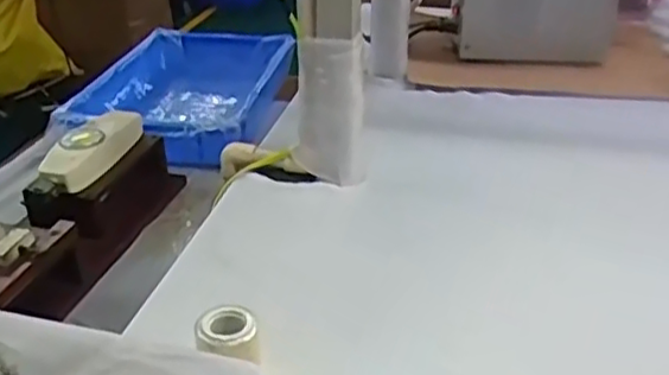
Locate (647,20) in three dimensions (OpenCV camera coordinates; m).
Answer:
(0.573, -0.306, 1.387)

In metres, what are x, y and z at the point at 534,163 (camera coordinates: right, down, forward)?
(0.262, -0.032, 0.992)

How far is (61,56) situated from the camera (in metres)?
2.62

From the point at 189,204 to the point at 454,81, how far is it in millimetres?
490

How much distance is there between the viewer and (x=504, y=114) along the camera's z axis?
1.05 m

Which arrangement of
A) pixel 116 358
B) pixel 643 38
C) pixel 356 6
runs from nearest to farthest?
pixel 116 358 < pixel 356 6 < pixel 643 38

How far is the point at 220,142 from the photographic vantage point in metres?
1.09

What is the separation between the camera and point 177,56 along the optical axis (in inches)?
57.96

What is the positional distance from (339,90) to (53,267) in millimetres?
390

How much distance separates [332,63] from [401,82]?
0.35 meters

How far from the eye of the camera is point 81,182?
92.4 cm

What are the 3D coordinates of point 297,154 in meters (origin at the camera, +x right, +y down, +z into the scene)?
(-0.044, -0.038, 0.886)

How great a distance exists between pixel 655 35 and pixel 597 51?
0.14 meters

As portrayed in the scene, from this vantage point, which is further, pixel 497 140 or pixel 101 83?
pixel 101 83

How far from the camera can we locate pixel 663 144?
997 millimetres

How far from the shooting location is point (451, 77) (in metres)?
1.25

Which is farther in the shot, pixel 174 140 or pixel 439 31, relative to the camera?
pixel 439 31

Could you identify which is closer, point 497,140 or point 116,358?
point 116,358

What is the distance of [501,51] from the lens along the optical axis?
1308 millimetres

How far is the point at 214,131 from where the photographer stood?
1.08 m

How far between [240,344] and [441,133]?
1.714 feet

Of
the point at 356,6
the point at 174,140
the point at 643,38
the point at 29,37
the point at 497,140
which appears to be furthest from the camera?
the point at 29,37

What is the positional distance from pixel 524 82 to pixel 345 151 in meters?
0.52
